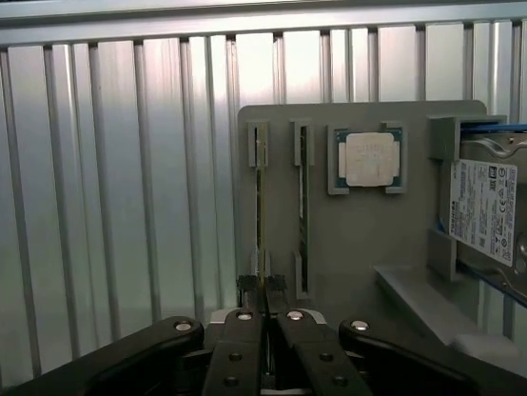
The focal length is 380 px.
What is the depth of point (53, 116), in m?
0.333
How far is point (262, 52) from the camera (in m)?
0.320
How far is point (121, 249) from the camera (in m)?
0.340
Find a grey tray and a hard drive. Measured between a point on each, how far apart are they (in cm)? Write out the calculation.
Grey tray: pixel (367, 244), depth ~ 32.1 cm
Hard drive: pixel (485, 209), depth ~ 24.7 cm
Difference in the image plane ~ 6.5 cm
Depth difference = 32.1 - 24.7 = 7.4 cm
Distance = sqrt(difference in the image plane**2 + depth difference**2) = sqrt(6.5**2 + 7.4**2) = 9.8 cm
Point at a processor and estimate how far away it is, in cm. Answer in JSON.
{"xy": [367, 159], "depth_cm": 30.1}
